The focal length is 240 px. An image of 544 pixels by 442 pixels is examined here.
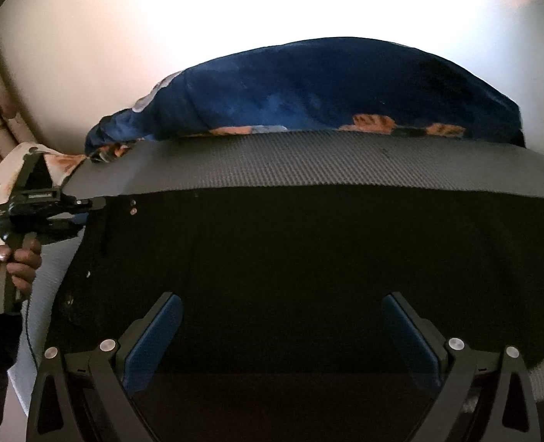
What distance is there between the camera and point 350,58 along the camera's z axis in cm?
21.4

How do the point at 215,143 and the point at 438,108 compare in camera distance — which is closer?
the point at 438,108

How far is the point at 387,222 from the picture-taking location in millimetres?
190

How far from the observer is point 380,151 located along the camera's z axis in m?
0.25

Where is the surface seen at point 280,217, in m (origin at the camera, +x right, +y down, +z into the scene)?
(0.007, -0.004, 0.217)

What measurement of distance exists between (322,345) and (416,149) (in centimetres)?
23.9

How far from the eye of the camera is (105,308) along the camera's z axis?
184mm

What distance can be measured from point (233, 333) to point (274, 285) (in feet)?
0.16

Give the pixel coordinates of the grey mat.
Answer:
[321, 160]

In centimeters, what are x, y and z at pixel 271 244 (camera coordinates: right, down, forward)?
(-0.1, 2.0, 20.2)

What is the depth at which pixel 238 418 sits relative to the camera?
12.2 cm

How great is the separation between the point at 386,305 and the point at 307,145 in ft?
0.73

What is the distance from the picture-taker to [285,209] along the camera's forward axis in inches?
8.69

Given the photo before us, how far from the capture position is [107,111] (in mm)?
446

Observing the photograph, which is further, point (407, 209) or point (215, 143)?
point (215, 143)

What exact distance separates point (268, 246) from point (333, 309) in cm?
7.6

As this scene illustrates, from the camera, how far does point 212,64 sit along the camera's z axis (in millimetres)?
267
